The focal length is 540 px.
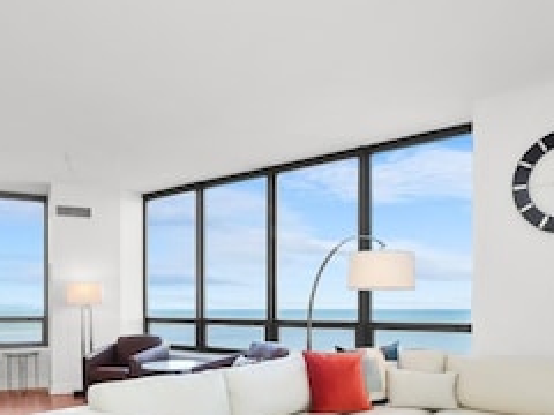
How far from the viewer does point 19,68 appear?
3.69 m

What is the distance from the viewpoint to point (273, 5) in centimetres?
293

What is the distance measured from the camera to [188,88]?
13.2 feet

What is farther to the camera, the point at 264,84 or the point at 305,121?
the point at 305,121

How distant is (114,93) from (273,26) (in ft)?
4.97

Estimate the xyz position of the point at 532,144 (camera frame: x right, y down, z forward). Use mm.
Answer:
(1808, -396, 3952)

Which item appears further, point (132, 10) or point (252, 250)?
point (252, 250)

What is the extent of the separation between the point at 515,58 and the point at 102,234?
5.40 meters

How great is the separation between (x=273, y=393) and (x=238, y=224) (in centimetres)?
357

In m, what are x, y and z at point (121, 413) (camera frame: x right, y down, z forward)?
(-0.72, 0.96, 2.36)

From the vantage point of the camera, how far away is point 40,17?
306 centimetres

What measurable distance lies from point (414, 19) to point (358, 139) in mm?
2106

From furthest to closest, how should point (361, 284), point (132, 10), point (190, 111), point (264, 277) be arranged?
point (264, 277)
point (190, 111)
point (361, 284)
point (132, 10)

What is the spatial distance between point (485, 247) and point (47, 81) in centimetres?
331

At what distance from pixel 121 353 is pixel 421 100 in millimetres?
4249

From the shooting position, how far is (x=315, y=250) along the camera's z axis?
19.0ft

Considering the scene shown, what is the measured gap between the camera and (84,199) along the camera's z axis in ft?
23.5

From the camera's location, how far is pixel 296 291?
19.0ft

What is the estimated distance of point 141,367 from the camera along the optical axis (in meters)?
5.17

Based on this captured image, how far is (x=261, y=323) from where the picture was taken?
594 centimetres

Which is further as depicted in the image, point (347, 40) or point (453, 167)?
point (453, 167)

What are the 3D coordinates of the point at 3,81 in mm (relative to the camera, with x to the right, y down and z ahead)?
(-1830, -780, 3903)

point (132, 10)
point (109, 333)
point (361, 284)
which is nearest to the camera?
point (132, 10)
